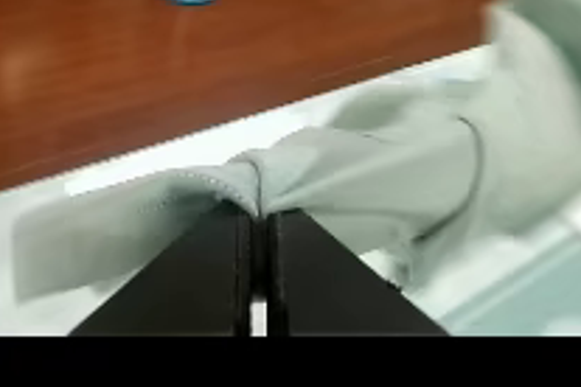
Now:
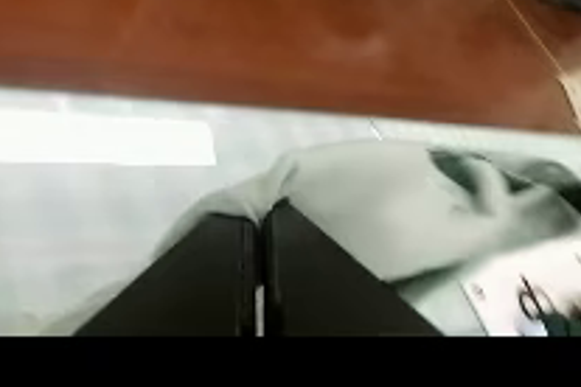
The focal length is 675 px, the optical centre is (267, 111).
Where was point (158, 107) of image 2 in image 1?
[191, 144]
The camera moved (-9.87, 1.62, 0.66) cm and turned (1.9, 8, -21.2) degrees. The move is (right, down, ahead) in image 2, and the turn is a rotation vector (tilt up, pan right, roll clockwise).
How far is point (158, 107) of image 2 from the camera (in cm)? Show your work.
Same point in image 1: (191, 144)
Lens distortion: small
Without the rotation = (191, 144) rotated by (-1.9, -8, 21.2) degrees = (84, 119)
Shift in x = 84 - 158 = -74 px
Pixels from centre = 84 - 267 = -183 px
Depth = (focal length × move right - pixels from centre × move ahead) / shift = (675 × (-9.87) - (-183) × 0.66) / (-74) = (-6662.25 - (-120.78)) / (-74) = -6541.47 / (-74) = 88.4 cm
